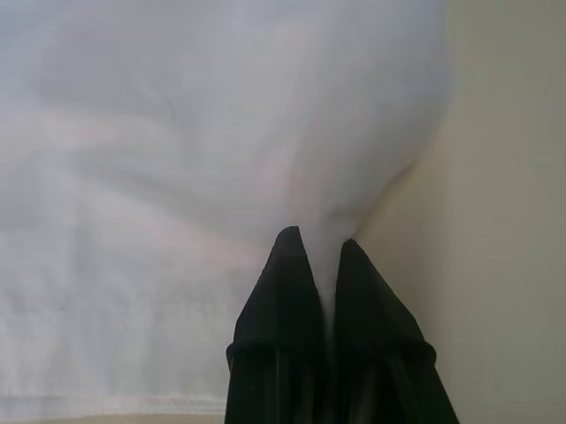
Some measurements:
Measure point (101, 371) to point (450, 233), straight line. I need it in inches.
4
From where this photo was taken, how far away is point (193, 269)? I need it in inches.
4
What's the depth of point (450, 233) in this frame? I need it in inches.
4
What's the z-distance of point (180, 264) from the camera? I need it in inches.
4
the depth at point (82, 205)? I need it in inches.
5
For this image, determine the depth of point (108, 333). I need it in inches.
4
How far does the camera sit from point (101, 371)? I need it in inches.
4
